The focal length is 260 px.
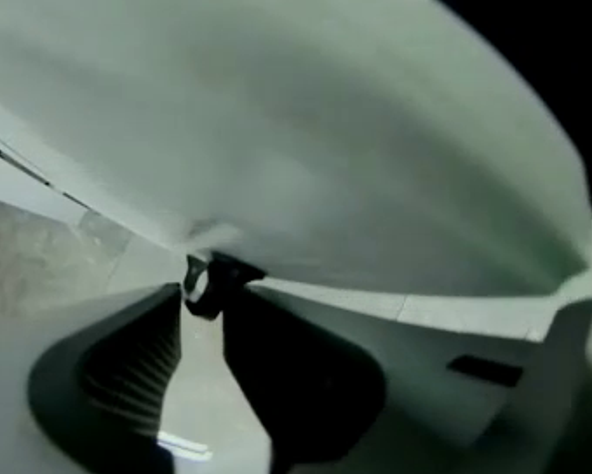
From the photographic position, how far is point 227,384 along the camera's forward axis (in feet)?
2.165

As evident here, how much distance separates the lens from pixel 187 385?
613mm

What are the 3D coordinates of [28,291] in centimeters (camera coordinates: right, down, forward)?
(-61.1, 18.8, 44.0)

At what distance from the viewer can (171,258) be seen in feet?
2.010

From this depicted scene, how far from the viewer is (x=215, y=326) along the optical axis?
2.153 feet

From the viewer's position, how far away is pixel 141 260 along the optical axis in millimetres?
575

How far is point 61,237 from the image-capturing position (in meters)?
0.480

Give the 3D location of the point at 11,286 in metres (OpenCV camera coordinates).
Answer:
(-0.657, 0.184, 0.417)

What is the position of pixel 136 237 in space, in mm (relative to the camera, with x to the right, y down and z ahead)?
(-380, 20, 571)

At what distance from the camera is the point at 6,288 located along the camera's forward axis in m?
0.410

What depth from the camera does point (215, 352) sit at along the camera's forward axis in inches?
25.56

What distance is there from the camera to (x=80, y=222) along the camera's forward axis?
0.504 meters
